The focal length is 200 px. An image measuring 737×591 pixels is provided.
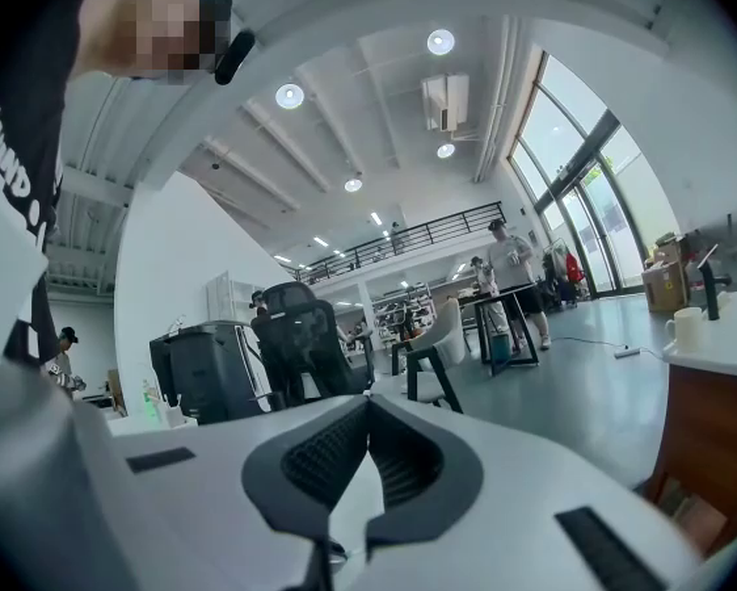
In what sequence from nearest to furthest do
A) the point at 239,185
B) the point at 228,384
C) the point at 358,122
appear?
the point at 228,384 → the point at 358,122 → the point at 239,185

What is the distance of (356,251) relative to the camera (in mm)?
6386

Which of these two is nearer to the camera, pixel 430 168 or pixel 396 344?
pixel 396 344

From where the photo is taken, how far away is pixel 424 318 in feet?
18.49

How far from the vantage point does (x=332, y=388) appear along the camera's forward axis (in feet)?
3.41

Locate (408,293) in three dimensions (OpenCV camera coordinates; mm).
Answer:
(1187, -61, 5808)

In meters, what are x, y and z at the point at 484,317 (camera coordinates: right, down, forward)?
(1.272, 0.234, 1.975)

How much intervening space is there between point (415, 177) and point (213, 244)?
5.97 metres

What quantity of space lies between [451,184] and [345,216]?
3.67m

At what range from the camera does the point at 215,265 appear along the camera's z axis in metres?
2.64

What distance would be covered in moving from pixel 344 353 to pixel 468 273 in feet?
19.86

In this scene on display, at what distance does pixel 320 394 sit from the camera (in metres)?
1.01

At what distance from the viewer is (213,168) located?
425.0 cm

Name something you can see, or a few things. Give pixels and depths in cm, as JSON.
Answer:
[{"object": "black office chair", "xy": [299, 342], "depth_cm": 101.6}]

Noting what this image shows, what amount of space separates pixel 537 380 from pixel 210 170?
785.5 centimetres

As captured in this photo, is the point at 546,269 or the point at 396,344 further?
the point at 546,269

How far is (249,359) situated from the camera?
145.5 cm

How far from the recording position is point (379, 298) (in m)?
6.46
